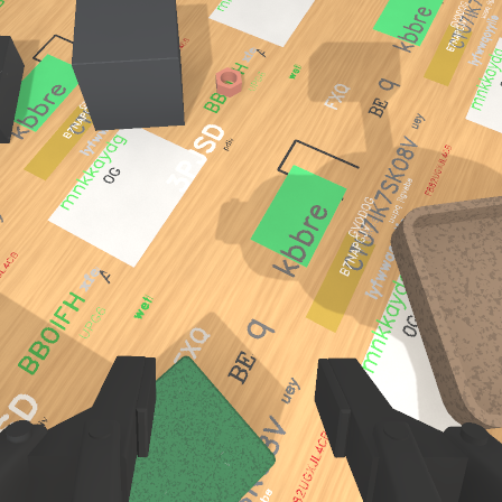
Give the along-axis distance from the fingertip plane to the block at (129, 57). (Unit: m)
0.166 m.
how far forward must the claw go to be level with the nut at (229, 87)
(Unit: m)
I'd say 0.215 m.
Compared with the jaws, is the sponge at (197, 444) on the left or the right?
That's left.
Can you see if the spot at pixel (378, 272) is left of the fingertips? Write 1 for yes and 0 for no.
0
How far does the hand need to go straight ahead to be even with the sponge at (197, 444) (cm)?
That'd be 5.2 cm.
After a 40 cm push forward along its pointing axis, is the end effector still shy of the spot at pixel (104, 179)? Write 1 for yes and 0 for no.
0
